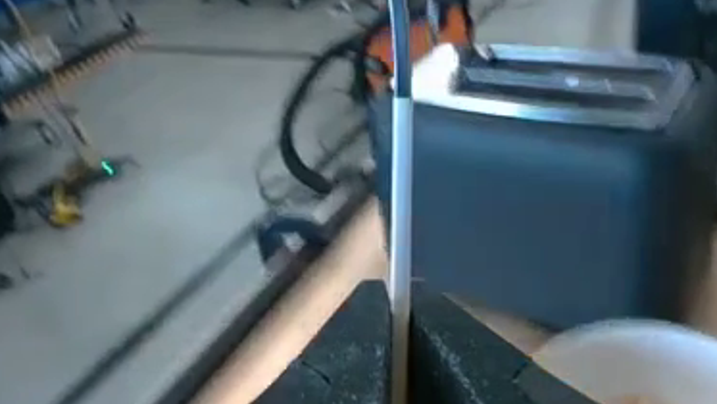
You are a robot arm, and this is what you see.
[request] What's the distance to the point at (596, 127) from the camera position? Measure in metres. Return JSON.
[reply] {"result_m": 0.38}
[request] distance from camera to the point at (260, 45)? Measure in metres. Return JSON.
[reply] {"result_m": 4.11}
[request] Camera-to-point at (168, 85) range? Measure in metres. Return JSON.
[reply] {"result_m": 3.78}
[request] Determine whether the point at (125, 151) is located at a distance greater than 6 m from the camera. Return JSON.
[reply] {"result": false}
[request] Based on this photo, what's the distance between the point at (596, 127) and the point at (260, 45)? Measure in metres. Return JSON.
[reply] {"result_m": 3.95}
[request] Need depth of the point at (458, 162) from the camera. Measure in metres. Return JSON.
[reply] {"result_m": 0.44}
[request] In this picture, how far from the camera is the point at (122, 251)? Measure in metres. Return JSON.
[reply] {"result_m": 2.32}
